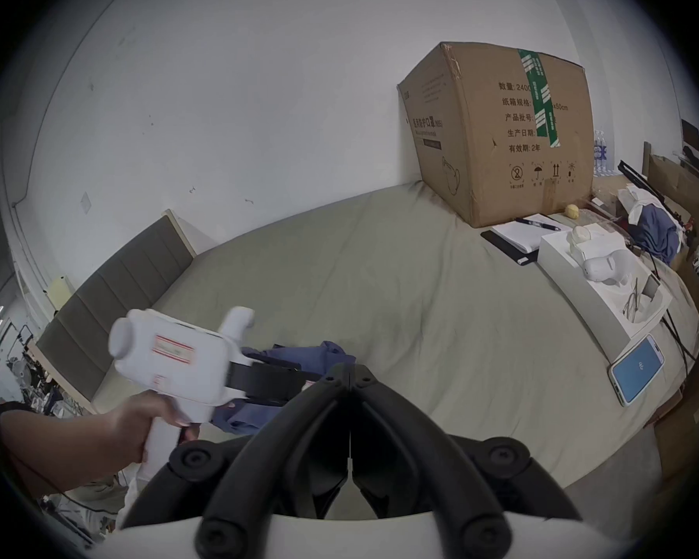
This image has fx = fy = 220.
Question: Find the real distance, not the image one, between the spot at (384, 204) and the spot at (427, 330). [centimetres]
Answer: around 64.5 cm

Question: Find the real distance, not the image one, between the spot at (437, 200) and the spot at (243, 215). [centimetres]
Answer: around 103.0 cm

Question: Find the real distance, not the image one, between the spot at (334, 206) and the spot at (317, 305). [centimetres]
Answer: around 68.3 cm

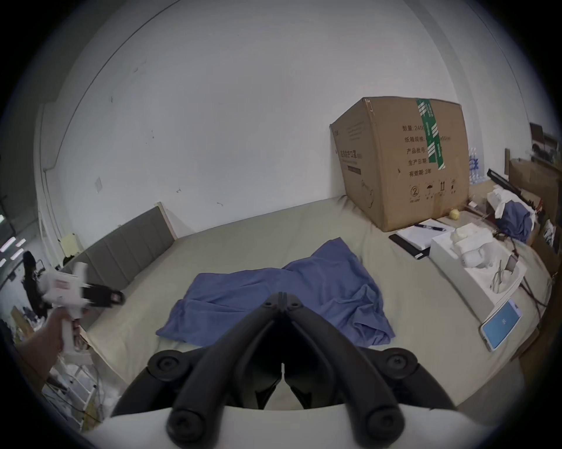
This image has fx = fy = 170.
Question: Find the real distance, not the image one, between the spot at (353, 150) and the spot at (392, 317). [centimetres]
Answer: around 70.2 cm

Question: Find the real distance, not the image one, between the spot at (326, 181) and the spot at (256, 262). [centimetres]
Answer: around 75.7 cm

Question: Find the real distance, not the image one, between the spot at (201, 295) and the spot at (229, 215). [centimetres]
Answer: around 82.5 cm

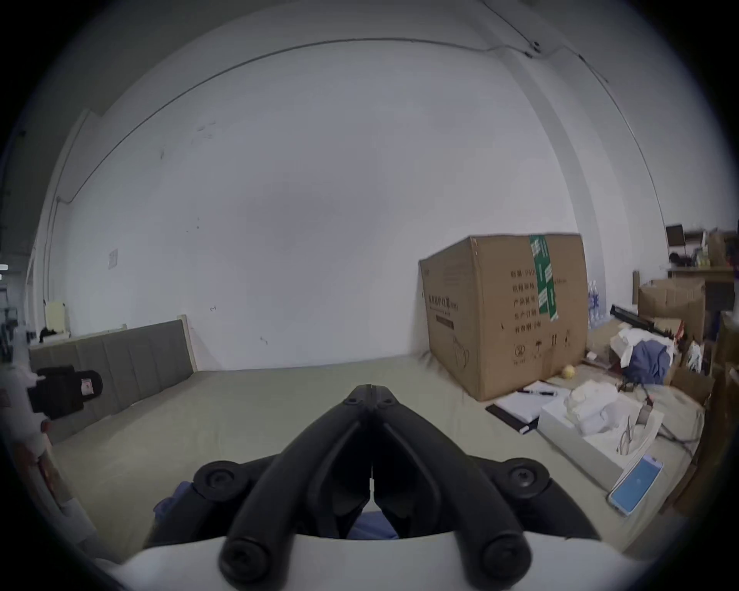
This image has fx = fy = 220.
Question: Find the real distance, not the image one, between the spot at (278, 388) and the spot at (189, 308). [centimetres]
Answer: around 89.3 cm

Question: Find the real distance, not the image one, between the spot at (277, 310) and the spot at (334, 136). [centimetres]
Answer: around 110.7 cm

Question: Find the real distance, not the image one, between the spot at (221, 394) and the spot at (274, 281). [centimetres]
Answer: around 65.3 cm

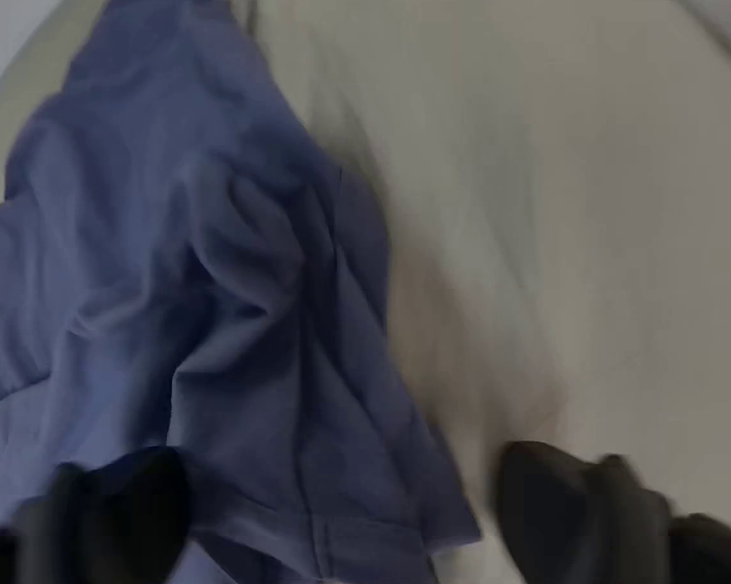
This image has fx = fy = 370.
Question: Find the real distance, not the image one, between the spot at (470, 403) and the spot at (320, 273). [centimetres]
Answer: around 6.3 cm

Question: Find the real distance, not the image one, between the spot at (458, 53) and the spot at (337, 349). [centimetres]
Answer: around 12.2 cm

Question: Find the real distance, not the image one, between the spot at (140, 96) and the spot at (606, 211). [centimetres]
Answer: around 22.7 cm

